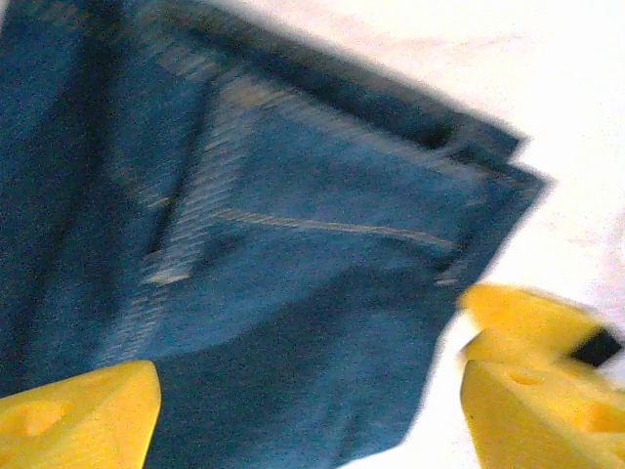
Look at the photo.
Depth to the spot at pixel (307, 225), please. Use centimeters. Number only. 15.6
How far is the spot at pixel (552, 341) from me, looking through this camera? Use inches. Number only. 7.4
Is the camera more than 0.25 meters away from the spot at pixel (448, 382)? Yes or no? Yes.
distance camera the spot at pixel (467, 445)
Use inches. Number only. 16.2
